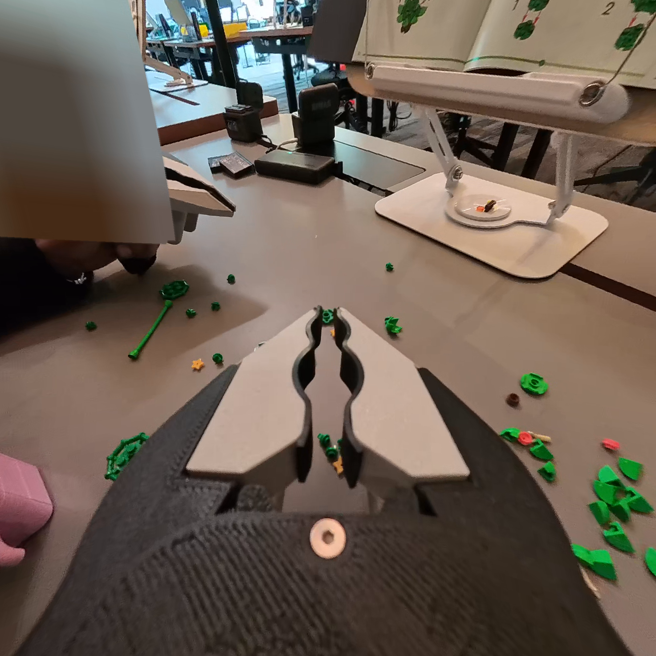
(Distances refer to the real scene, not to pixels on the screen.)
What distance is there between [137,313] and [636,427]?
40.2 cm

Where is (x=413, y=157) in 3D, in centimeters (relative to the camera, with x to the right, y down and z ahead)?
(14.7, -29.0, 50.9)

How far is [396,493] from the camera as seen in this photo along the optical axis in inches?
2.31

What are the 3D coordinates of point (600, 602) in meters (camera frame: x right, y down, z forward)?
(0.123, 0.124, 0.127)

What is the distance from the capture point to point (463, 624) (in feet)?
0.130

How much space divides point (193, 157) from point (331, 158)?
1.030ft

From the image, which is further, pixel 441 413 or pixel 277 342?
pixel 277 342

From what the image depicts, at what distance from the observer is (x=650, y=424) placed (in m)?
0.177

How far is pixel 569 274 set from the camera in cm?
27.8

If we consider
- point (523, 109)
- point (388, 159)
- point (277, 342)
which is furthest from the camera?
point (388, 159)

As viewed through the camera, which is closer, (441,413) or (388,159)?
(441,413)

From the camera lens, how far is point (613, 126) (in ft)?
0.587

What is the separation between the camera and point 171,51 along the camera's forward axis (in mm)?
4037

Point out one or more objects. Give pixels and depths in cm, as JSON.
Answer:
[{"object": "green stick", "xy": [151, 333], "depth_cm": 26.5}, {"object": "open instruction booklet", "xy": [546, 25], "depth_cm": 18.7}]

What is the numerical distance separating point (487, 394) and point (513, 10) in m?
0.254

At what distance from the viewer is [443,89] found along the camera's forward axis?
234 mm

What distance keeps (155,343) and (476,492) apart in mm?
274

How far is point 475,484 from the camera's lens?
0.200ft
